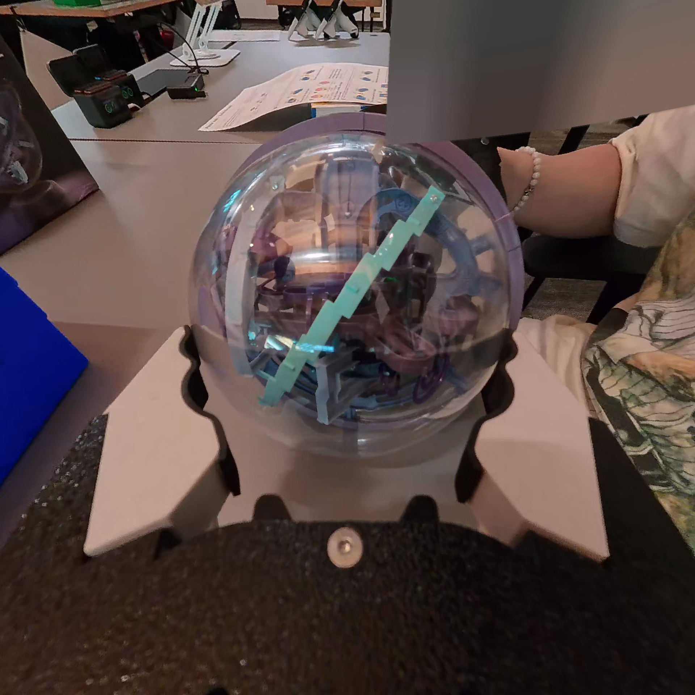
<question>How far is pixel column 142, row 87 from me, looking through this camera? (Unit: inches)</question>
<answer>Estimated at 28.2 inches.</answer>
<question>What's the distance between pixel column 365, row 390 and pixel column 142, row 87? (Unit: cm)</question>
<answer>About 102.4 centimetres.</answer>
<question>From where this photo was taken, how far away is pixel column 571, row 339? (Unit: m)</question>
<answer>The camera is 0.312 metres from pixel column 571, row 339.</answer>
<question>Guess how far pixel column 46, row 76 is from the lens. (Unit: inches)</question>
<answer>It's roughly 84.8 inches from the lens.</answer>
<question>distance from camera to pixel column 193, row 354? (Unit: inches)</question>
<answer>It's roughly 4.6 inches from the lens.</answer>
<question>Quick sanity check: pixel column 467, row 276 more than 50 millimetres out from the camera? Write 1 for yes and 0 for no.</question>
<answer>1</answer>
